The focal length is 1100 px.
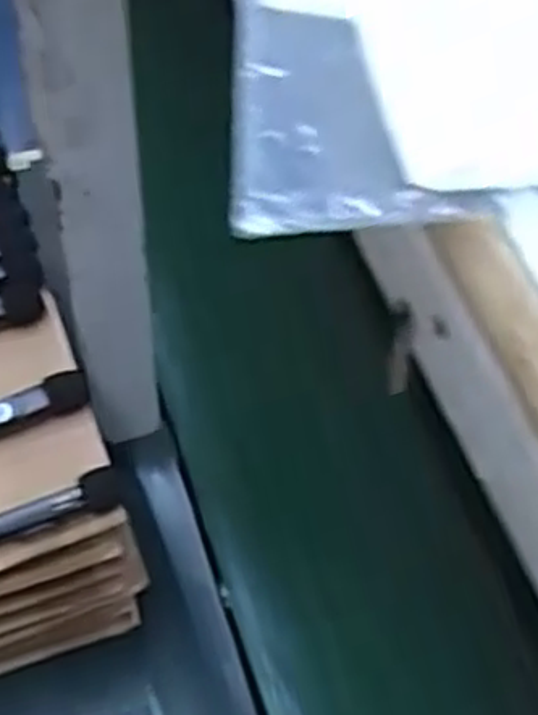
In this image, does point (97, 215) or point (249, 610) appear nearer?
point (97, 215)

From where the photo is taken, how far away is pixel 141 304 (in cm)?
57.7

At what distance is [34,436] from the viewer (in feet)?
1.754

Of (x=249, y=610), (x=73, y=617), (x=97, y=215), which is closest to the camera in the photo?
(x=97, y=215)

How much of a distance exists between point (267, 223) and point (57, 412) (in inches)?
15.00

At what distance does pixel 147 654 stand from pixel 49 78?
0.328 m

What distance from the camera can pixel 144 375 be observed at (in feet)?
2.049

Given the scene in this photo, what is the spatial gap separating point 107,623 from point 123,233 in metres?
0.212

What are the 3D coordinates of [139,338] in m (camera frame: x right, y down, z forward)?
(-0.071, -0.011, 0.599)

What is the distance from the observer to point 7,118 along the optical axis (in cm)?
91.7

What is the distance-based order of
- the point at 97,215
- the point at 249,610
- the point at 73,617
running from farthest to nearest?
1. the point at 249,610
2. the point at 73,617
3. the point at 97,215

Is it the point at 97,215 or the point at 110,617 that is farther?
the point at 110,617

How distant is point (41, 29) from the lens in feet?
1.379

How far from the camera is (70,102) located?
455mm

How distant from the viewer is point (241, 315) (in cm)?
64.3

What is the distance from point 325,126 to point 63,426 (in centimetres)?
37.6

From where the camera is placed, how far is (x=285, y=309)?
0.638 m

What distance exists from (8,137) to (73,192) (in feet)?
1.470

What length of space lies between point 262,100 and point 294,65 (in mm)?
10

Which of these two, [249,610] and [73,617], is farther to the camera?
[249,610]

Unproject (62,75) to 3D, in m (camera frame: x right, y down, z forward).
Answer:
(-0.083, -0.114, 0.443)

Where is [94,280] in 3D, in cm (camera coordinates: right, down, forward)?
(-8.8, -3.9, 55.4)

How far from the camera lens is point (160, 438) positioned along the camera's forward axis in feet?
2.197
